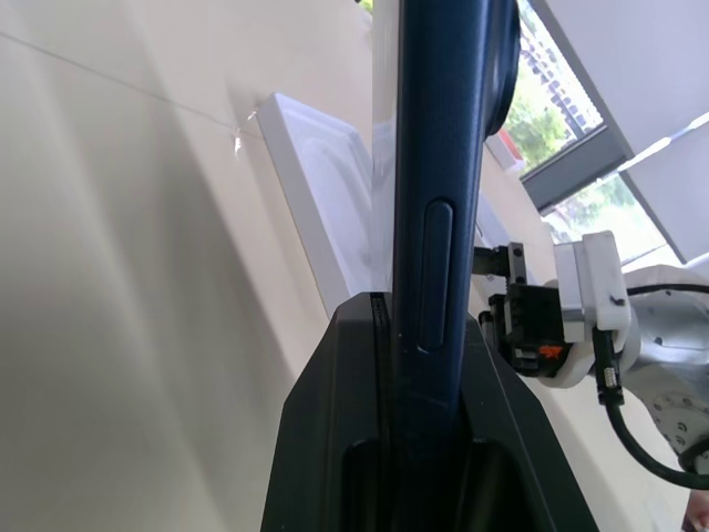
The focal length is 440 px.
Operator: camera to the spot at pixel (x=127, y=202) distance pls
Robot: 0.165 meters.
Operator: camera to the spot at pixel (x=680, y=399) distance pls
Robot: 0.258 meters.
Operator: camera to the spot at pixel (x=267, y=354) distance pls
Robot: 0.178 meters.
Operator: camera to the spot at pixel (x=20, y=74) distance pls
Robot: 0.158 meters.
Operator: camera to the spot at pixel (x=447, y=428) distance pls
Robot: 0.061 meters.
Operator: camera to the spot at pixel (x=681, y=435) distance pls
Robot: 0.264 meters.
